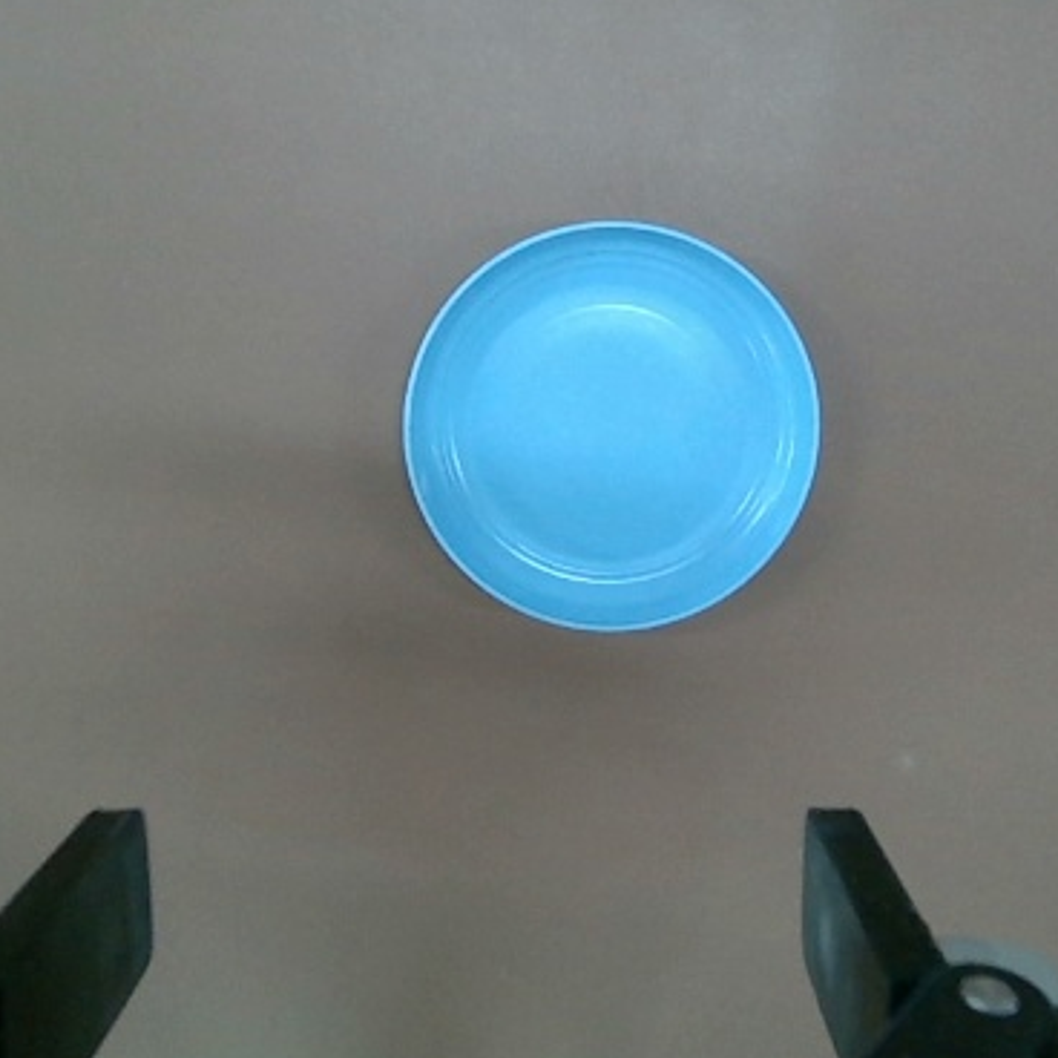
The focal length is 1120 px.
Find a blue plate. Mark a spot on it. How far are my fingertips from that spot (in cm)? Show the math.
Where the fingertips would meet: pixel (479, 833), depth ≈ 16.4 cm
Blue plate: pixel (613, 412), depth ≈ 54.5 cm
Forward = object depth - fingertip depth = 54.5 - 16.4 = 38.1 cm
Right of the fingertips ≈ 4.2 cm
Down from the fingertips ≈ -6.2 cm
Straight-line distance = sqrt(forward^2 + right^2 + down^2) = sqrt(38.1^2 + 4.2^2 + (-6.2)^2) = 38.8 cm
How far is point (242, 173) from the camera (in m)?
0.531
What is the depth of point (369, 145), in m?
0.529
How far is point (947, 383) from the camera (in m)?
0.549
